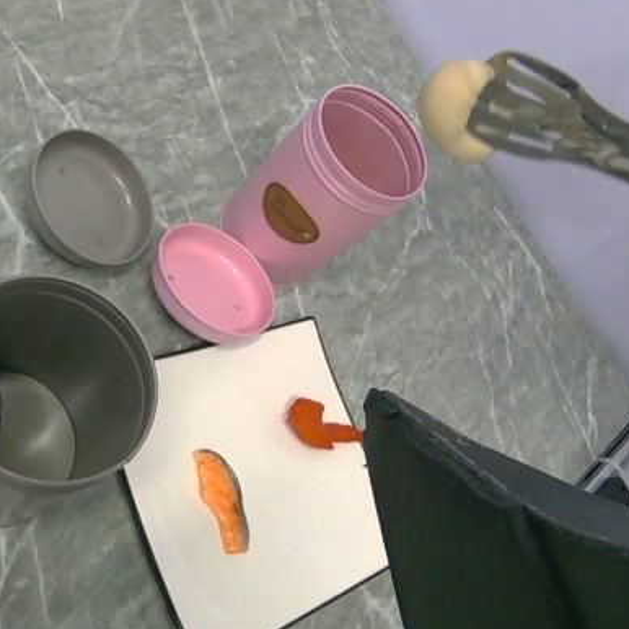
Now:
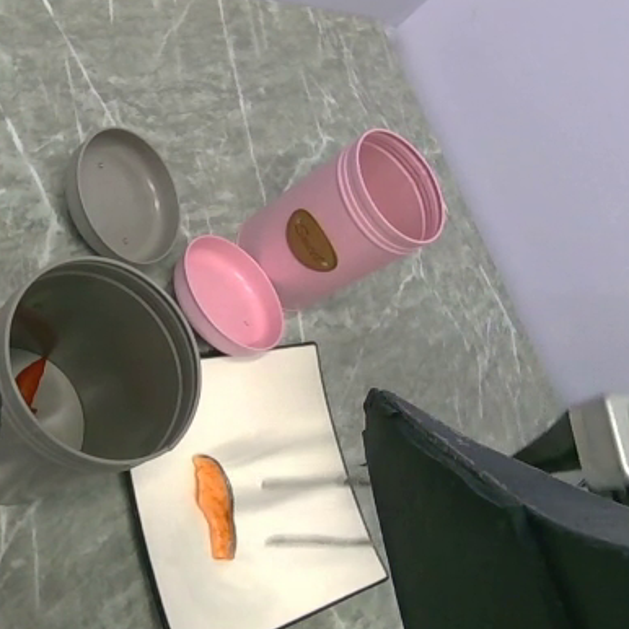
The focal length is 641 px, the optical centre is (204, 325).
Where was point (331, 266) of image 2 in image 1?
[314, 237]
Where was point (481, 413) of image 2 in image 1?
[510, 362]
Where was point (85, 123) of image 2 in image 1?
[45, 129]
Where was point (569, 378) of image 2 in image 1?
[610, 315]
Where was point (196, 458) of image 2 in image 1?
[196, 454]
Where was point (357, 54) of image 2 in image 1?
[334, 6]
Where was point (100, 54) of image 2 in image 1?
[53, 56]
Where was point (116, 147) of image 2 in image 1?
[76, 149]
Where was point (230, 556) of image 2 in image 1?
[243, 549]
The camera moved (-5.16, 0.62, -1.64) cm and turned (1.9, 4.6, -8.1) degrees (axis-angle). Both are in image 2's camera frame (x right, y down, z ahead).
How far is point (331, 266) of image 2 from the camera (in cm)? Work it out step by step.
In image 1: (314, 237)
Lens distortion: small
Without the rotation = (314, 237) rotated by (-1.9, -4.6, 8.1) degrees = (271, 272)
Disparity in x = 271 - 331 = -60 px
Pixels from centre = 271 - 204 = 67 px
Depth = (focal length · move right - pixels from centre · move ahead) / disparity = (641 · (-5.16) - 67 · (-1.64)) / (-60) = (-3307.56 - (-109.88)) / (-60) = -3197.68 / (-60) = 53.3 cm
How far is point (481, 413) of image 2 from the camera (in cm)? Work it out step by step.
In image 1: (510, 362)
Lens distortion: small
Without the rotation = (510, 362) rotated by (-1.9, -4.6, 8.1) degrees = (441, 420)
Disparity in x = 441 - 481 = -40 px
Pixels from centre = 441 - 204 = 237 px
Depth = (focal length · move right - pixels from centre · move ahead) / disparity = (641 · (-5.16) - 237 · (-1.64)) / (-40) = (-3307.56 - (-388.68)) / (-40) = -2918.88 / (-40) = 73.0 cm
